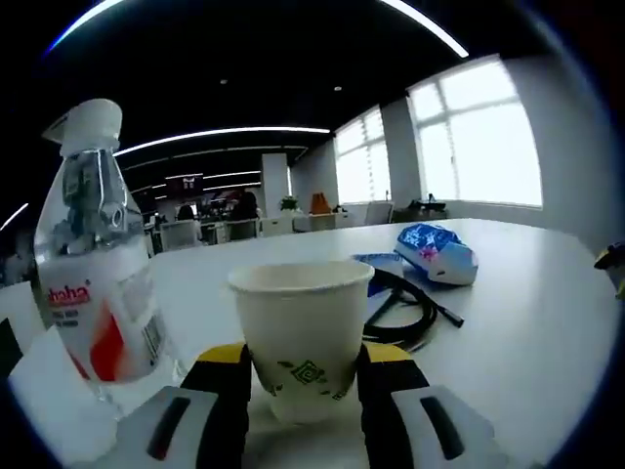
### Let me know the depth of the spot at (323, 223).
I'd estimate 3.42 m.

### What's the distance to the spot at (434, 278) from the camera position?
Maybe 0.24 m.

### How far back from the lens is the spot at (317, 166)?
Its depth is about 5.39 m.

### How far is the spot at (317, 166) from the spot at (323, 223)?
The distance is about 2.68 m.

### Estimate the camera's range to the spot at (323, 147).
5.02 m, roughly.

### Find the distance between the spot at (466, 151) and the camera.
That's 1.94 m.

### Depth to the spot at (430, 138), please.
That's 2.49 m.

